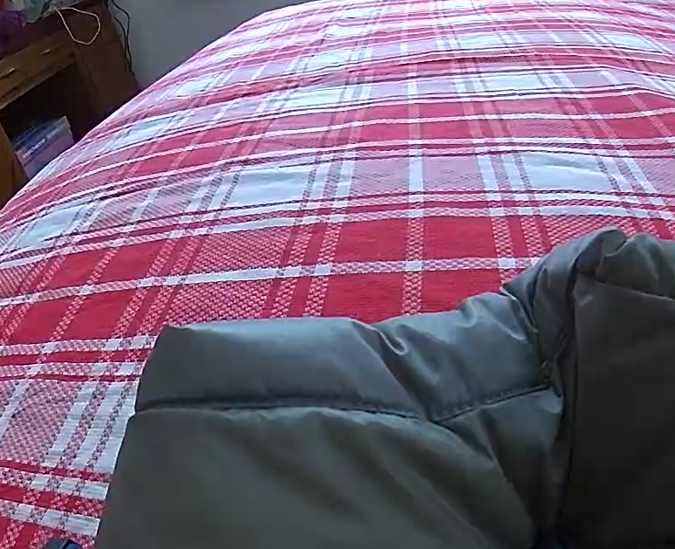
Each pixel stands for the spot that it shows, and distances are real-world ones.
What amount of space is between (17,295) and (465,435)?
27.7 cm

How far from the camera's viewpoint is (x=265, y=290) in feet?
0.76

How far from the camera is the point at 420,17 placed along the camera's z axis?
708mm

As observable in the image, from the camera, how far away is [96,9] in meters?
1.76

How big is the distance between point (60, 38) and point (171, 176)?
1717 millimetres

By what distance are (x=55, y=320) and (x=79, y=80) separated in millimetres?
1857

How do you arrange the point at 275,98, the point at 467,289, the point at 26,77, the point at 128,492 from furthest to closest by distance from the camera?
the point at 26,77
the point at 275,98
the point at 467,289
the point at 128,492

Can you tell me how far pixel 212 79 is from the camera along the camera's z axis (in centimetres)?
61.9

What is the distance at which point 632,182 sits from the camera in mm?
255

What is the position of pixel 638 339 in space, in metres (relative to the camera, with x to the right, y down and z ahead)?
(0.059, 0.010, 0.093)

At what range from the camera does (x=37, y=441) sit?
0.597 feet

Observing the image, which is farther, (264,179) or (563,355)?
(264,179)

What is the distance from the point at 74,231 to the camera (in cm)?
32.1

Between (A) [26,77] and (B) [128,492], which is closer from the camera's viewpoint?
(B) [128,492]

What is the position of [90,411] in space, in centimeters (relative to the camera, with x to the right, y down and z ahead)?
(-9.8, 5.1, 19.0)

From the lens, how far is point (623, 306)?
96 millimetres

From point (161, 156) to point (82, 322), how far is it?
0.634ft

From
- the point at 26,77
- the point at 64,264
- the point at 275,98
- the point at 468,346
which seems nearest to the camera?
the point at 468,346

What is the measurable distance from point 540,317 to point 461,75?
0.38m

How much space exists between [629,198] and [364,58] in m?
0.37

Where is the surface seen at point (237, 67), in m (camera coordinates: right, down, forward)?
(-0.121, -0.269, 0.643)

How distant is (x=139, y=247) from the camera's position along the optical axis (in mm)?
284

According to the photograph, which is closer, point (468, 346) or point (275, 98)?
point (468, 346)
